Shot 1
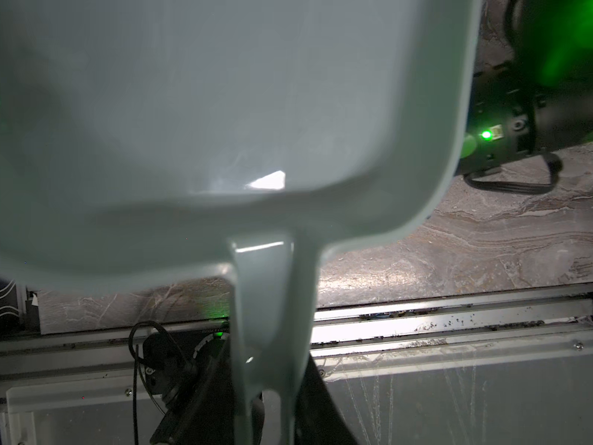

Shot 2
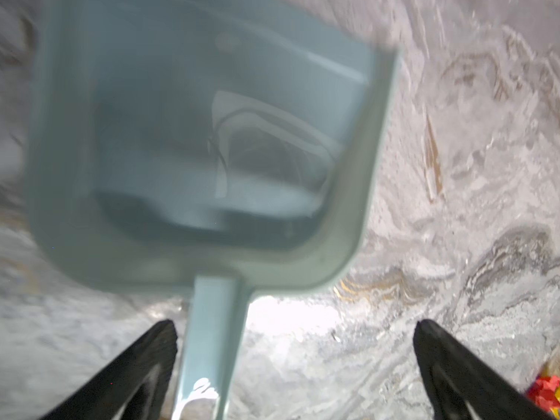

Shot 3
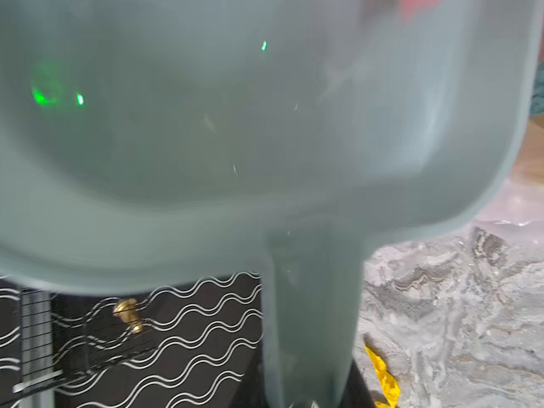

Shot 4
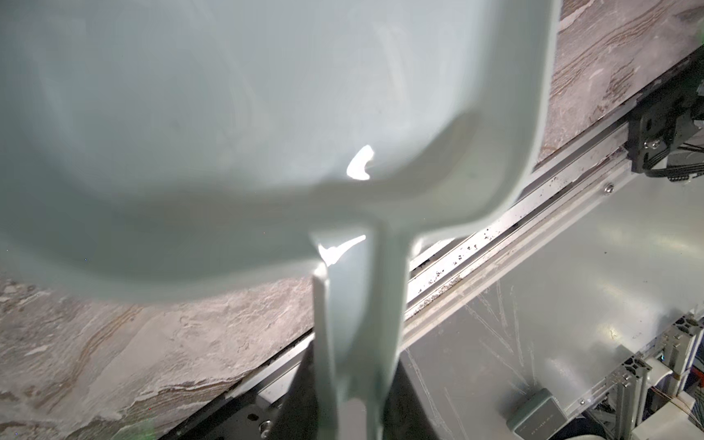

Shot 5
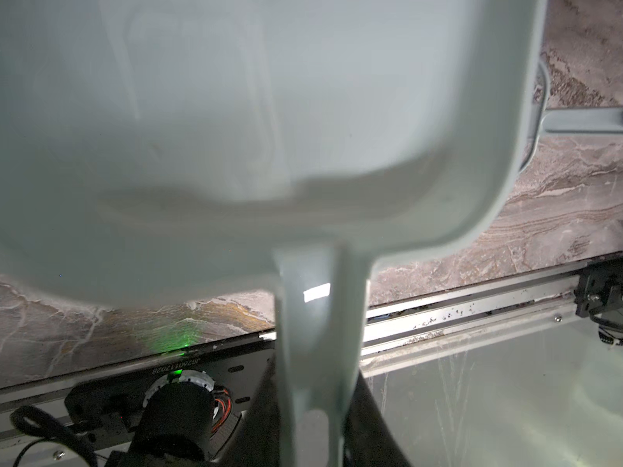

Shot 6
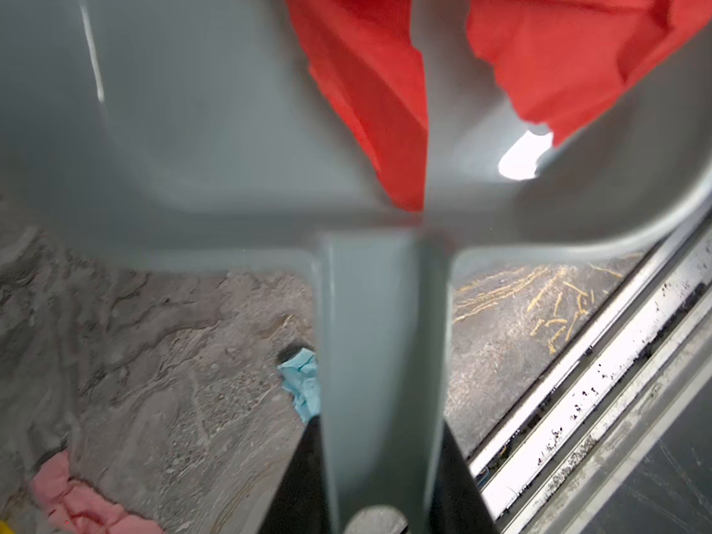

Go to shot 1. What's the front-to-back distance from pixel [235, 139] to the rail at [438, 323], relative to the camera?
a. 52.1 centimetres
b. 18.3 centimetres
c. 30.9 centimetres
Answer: c
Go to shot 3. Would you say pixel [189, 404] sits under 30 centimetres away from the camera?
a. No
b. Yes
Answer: a
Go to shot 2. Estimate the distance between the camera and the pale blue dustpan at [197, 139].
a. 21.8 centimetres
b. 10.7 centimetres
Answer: b
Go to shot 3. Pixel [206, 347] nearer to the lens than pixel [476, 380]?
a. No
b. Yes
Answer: a
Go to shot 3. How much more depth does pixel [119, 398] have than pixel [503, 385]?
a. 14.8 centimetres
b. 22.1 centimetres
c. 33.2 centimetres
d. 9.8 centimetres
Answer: a
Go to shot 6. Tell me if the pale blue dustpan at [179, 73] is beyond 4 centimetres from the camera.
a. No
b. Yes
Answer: b
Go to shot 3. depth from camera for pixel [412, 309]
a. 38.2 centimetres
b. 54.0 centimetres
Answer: a
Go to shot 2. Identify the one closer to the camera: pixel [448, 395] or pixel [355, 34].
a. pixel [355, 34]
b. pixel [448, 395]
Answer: b
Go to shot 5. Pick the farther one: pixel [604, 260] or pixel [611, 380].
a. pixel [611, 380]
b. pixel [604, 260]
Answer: a
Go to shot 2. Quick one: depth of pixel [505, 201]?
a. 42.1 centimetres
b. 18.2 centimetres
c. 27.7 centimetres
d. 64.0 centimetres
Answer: b
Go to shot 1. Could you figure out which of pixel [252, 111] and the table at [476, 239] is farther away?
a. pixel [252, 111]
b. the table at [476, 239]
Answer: b
